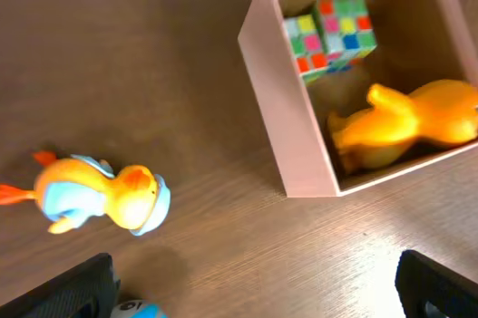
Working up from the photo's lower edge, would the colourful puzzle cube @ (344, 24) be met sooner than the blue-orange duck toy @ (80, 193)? No.
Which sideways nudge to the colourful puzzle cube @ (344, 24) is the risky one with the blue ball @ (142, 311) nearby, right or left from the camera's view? Left.
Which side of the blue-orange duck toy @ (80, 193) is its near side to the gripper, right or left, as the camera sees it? Right.
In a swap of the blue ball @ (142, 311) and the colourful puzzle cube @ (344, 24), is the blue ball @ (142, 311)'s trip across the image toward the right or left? Right.
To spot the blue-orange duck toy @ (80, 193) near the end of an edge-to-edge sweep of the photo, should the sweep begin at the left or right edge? Right.
